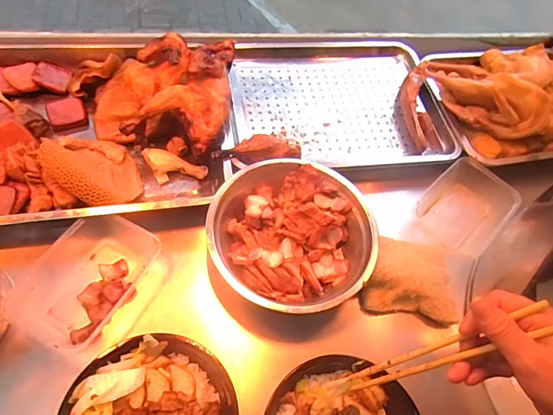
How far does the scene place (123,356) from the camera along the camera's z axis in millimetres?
420

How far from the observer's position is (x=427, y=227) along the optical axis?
2.019 ft

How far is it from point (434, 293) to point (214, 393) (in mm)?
303

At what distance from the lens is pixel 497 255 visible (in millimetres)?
548

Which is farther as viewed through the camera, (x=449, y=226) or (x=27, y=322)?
(x=449, y=226)

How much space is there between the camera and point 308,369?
44.2 centimetres

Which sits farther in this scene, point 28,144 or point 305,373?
point 28,144

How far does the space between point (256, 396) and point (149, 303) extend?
0.193 metres

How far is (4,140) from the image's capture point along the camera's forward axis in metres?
0.571

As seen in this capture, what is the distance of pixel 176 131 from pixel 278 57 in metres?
0.269

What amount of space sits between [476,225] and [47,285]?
0.627 metres

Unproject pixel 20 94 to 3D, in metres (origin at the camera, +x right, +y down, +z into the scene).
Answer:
(-0.412, -0.181, 0.645)

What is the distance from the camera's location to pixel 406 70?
781 mm

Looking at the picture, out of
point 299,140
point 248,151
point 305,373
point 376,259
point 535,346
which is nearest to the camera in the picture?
point 535,346

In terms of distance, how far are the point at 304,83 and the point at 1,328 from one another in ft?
1.916

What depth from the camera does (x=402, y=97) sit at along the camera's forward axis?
723 millimetres

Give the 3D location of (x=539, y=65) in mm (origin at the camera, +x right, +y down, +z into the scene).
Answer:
(466, -250, 709)

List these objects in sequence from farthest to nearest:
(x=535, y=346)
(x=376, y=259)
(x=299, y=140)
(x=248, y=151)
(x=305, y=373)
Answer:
(x=299, y=140)
(x=248, y=151)
(x=376, y=259)
(x=305, y=373)
(x=535, y=346)

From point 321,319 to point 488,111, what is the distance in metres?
0.449

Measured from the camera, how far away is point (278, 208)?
0.586m

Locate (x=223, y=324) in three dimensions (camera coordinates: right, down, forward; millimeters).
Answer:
(-75, 166, 569)

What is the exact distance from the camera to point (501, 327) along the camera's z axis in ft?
0.942
